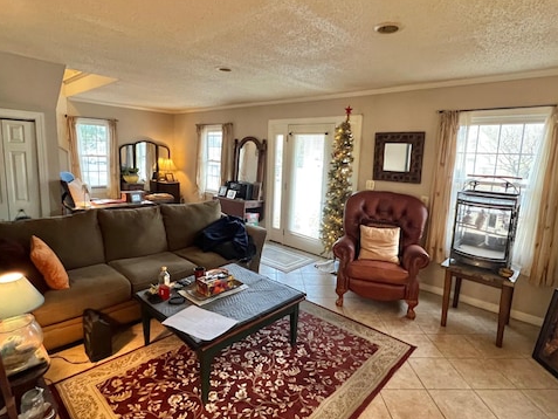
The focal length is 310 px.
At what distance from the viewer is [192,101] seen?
5.24 m

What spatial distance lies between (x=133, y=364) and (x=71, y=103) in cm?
516

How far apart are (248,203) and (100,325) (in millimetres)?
3070

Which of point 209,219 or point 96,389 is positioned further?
point 209,219

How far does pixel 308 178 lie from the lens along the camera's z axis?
4.56 m

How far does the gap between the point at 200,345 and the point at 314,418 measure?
2.49ft

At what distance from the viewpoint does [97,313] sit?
2.32 metres

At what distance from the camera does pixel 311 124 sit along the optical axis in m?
4.37

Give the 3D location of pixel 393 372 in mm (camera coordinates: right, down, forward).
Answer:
(800, 1126, 2194)

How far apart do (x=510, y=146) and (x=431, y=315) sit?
5.84ft

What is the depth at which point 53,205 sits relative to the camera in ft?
12.2

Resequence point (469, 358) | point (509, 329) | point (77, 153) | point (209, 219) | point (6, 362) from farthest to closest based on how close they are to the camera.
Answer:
point (77, 153)
point (209, 219)
point (509, 329)
point (469, 358)
point (6, 362)

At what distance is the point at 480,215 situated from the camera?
2.79m

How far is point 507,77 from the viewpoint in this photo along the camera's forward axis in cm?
280

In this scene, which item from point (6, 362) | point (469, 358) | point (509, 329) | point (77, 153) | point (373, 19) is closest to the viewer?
point (6, 362)

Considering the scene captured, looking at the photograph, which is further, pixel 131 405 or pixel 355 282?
pixel 355 282

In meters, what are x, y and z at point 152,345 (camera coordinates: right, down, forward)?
(-0.94, 1.01, 2.41)

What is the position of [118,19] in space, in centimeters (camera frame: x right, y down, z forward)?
(-100, -119, 196)

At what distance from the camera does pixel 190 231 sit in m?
3.43

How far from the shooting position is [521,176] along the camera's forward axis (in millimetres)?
2883

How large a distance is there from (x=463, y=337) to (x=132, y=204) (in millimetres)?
4608

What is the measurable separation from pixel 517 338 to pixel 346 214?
1.86 m

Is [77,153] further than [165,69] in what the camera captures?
Yes
